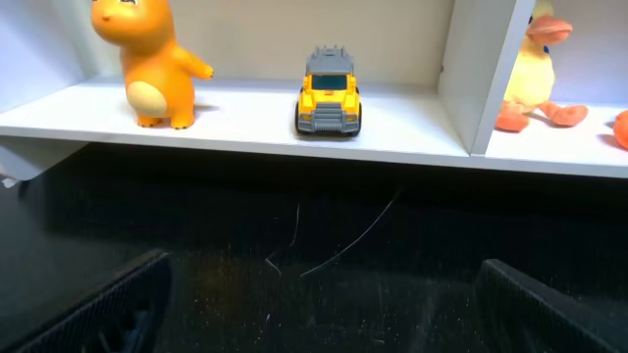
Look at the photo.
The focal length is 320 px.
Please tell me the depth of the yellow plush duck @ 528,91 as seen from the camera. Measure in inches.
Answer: About 12.6 in
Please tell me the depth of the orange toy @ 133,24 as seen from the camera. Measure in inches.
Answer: About 10.2 in
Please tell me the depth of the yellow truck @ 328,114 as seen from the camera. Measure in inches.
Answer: About 11.0 in
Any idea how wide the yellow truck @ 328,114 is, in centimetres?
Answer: About 5.2 cm
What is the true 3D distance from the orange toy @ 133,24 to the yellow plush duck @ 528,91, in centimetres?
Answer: About 37.5 cm
